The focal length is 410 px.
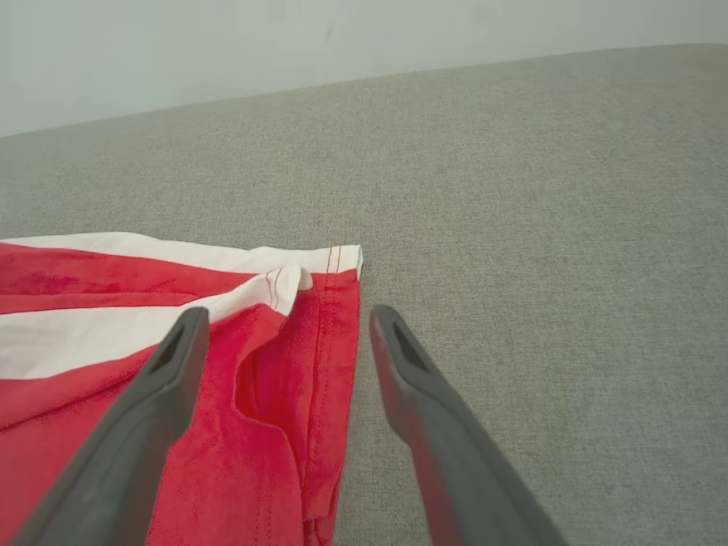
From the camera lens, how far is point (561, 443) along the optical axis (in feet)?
0.573

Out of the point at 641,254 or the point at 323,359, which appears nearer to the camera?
the point at 323,359

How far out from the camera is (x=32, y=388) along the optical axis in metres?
0.176

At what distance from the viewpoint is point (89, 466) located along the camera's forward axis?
0.183 feet

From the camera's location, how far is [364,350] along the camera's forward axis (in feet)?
0.644

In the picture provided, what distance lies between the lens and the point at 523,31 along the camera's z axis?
1.646 feet

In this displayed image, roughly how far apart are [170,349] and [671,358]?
0.206 m

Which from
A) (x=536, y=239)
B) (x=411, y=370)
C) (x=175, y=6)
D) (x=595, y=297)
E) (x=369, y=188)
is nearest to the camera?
(x=411, y=370)

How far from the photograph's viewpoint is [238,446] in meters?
0.165

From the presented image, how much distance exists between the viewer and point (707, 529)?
0.156 m

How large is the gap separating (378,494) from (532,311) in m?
0.110

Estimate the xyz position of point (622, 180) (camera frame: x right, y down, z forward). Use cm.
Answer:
(15.1, -5.5, 26.0)

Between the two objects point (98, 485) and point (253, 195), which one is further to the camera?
point (253, 195)

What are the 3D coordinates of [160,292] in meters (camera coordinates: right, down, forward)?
(-0.112, 0.011, 0.209)

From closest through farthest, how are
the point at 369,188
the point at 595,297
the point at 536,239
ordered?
the point at 595,297, the point at 536,239, the point at 369,188

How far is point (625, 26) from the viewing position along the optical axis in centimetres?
50.0

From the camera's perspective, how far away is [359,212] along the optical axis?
0.830ft

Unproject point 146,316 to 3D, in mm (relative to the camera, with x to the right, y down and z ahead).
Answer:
(-114, 23, 198)

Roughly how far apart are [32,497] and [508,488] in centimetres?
20.2

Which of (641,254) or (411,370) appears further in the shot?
(641,254)

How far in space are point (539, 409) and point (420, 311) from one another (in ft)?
0.215

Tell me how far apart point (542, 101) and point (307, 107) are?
186 millimetres

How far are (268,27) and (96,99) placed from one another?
28.5 cm
